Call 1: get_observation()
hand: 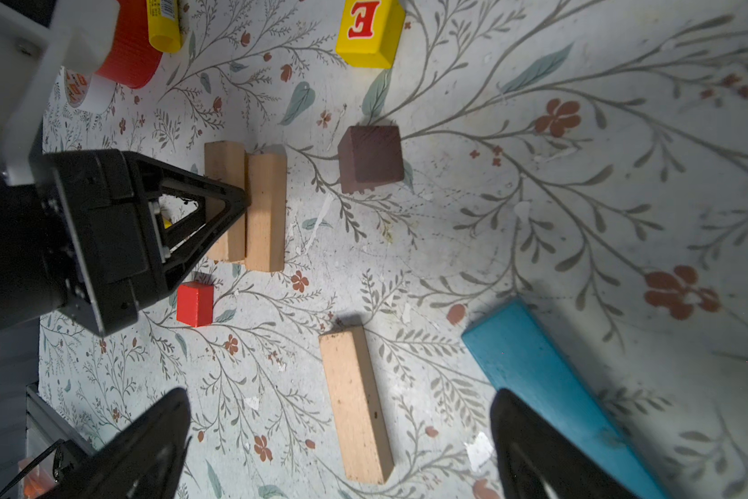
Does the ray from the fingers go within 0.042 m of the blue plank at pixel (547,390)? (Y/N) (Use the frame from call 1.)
N.
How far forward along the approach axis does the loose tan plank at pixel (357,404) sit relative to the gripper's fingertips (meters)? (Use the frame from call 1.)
0.048
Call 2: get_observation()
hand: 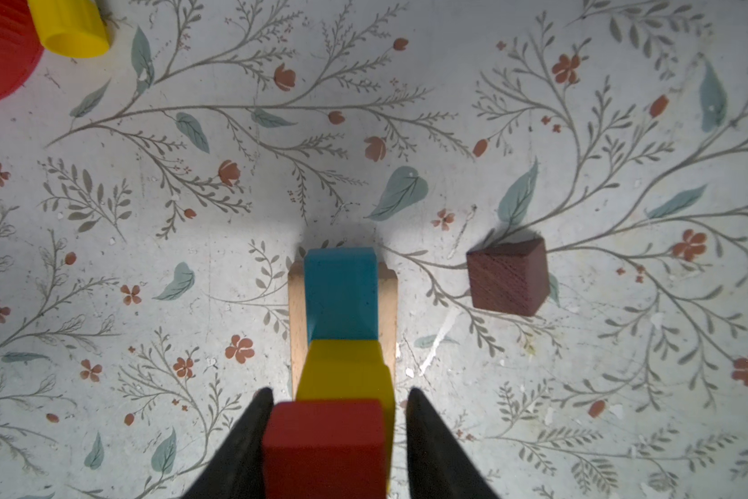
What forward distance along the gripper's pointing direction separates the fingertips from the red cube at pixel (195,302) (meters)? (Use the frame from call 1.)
0.136
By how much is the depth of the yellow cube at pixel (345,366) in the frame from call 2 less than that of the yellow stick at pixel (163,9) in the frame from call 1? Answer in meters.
0.164
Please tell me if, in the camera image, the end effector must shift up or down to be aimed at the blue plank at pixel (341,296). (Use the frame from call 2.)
up
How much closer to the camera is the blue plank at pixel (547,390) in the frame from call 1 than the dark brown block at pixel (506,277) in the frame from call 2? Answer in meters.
0.026
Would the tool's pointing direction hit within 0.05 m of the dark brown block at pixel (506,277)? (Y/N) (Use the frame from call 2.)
N.
